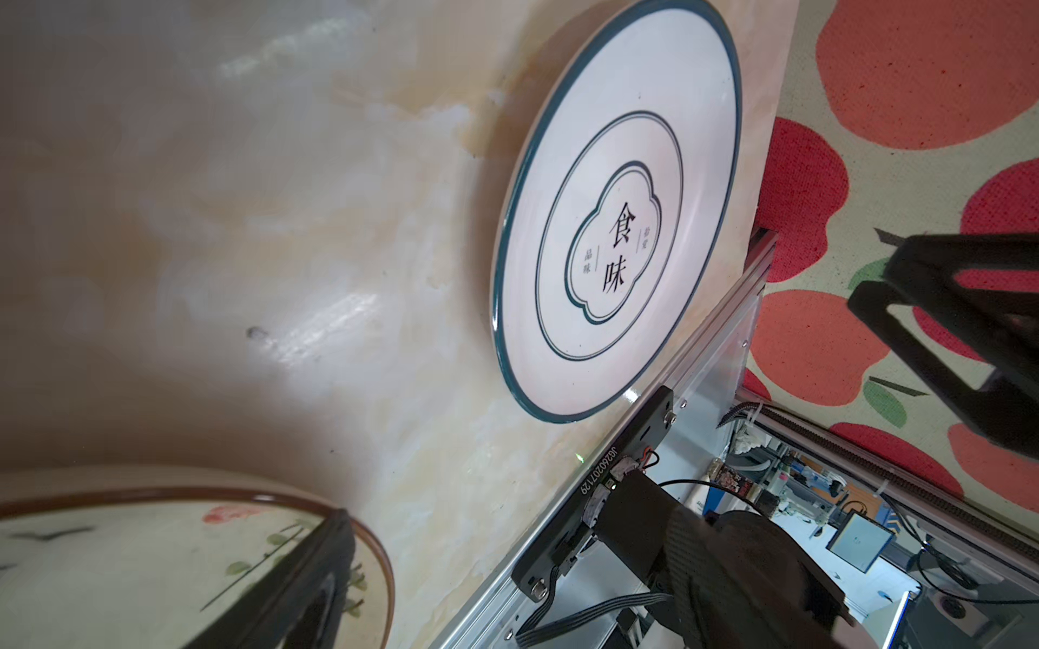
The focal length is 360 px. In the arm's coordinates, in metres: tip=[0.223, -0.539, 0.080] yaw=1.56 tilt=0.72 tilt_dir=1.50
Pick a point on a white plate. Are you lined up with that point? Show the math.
White plate: at (616, 213)
Where the gripper would land if it went straight down: (396, 398)
Gap right in the image ≈ 0.117 m
Gap up in the image ≈ 0.046 m
Image right, in the arm's axes = (cos(yaw), sin(yaw)) = (cos(1.56), sin(1.56)) = (0.011, 1.000)
Image up, in the arm's axes = (-sin(yaw), cos(yaw)) = (-1.000, 0.011)
Move = gap right · image right + gap up · image up = 0.117 · (0.011, 1.000) + 0.046 · (-1.000, 0.011) = (-0.045, 0.118) m
New position = tip + move = (0.223, -0.539) + (-0.045, 0.118) = (0.178, -0.421) m
Length of the move = √((-0.045)² + 0.118²) = 0.126 m
Lined up (within 0.02 m)? 0.126 ≥ 0.02, so no
